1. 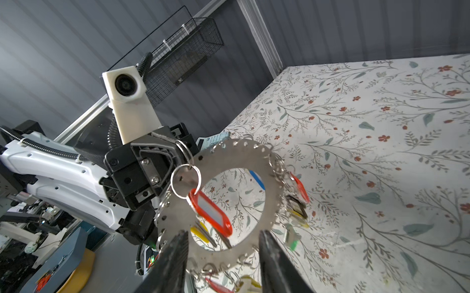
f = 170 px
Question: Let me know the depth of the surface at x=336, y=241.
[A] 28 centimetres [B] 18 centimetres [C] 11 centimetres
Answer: [A] 28 centimetres

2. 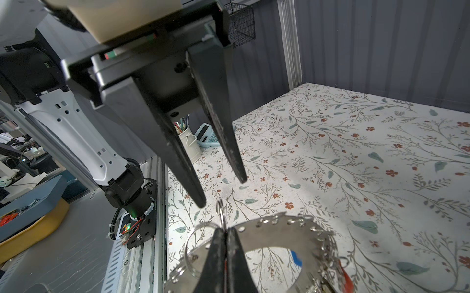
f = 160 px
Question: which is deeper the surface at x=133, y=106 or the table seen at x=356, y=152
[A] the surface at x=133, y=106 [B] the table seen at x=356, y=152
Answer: [B] the table seen at x=356, y=152

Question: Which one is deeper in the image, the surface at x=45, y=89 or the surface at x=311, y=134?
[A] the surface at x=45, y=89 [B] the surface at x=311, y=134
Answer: [B] the surface at x=311, y=134

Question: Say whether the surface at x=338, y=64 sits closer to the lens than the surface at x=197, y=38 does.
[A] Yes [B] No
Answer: [B] No

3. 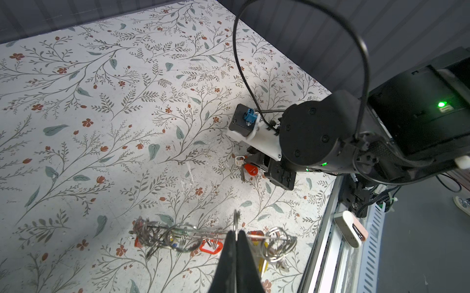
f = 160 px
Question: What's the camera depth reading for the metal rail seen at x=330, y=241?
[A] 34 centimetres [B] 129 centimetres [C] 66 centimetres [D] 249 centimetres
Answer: [A] 34 centimetres

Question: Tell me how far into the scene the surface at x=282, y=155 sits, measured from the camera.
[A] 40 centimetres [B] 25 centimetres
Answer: [B] 25 centimetres

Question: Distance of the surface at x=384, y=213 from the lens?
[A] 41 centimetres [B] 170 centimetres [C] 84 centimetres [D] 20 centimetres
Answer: [A] 41 centimetres

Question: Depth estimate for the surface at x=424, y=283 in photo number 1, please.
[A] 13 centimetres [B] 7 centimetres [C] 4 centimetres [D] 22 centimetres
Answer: [D] 22 centimetres

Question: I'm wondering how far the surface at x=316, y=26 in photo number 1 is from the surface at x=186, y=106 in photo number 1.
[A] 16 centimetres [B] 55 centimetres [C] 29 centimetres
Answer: [B] 55 centimetres

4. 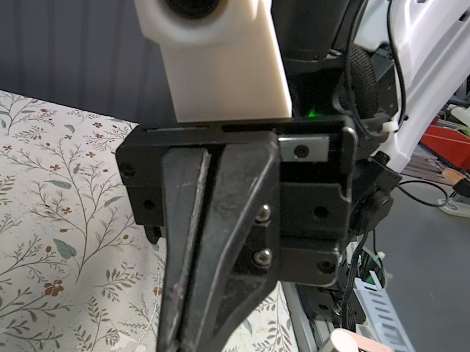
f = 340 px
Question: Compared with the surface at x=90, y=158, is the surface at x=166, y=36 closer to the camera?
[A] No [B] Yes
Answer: [B] Yes

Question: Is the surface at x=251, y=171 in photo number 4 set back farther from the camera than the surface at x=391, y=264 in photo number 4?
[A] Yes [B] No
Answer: [B] No

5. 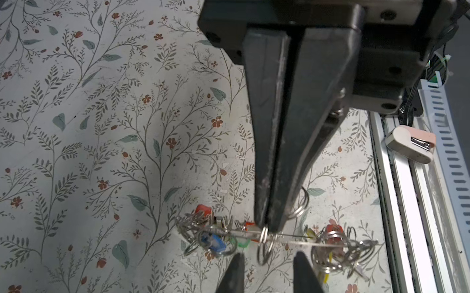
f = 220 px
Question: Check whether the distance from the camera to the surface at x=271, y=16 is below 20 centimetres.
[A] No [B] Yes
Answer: [B] Yes

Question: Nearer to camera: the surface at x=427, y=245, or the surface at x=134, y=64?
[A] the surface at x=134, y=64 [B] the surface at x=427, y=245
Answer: [B] the surface at x=427, y=245

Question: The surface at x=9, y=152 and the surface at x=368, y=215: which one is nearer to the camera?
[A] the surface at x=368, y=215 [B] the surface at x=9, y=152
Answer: [A] the surface at x=368, y=215

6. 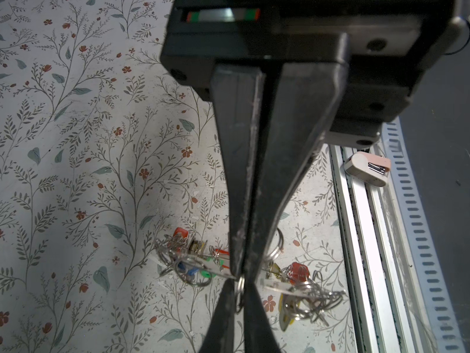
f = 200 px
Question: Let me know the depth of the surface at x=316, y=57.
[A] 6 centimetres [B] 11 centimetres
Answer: [A] 6 centimetres

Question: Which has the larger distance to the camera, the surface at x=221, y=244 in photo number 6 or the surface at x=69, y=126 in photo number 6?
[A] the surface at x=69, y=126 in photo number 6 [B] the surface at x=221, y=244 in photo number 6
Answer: [A] the surface at x=69, y=126 in photo number 6

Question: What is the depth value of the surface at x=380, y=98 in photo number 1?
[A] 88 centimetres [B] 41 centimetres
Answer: [B] 41 centimetres

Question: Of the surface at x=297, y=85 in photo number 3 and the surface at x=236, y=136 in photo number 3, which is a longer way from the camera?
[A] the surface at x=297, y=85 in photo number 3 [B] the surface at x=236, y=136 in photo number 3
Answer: [A] the surface at x=297, y=85 in photo number 3

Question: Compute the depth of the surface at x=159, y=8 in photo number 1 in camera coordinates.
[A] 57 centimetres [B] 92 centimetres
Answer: [A] 57 centimetres

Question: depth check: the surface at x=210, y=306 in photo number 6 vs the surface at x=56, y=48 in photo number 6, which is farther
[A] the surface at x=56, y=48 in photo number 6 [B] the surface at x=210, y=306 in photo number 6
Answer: [A] the surface at x=56, y=48 in photo number 6

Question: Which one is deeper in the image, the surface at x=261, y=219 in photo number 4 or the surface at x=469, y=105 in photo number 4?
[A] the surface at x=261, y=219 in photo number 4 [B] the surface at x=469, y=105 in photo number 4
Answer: [B] the surface at x=469, y=105 in photo number 4

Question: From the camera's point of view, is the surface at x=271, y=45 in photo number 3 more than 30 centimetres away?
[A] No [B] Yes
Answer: [B] Yes

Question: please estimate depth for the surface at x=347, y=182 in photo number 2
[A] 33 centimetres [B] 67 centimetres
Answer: [A] 33 centimetres

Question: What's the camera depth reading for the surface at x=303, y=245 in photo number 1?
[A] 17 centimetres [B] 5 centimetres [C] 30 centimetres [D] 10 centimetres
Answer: [C] 30 centimetres

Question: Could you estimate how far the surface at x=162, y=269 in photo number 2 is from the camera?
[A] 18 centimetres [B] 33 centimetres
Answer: [B] 33 centimetres

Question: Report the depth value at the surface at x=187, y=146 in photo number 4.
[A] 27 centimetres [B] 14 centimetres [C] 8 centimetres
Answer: [B] 14 centimetres

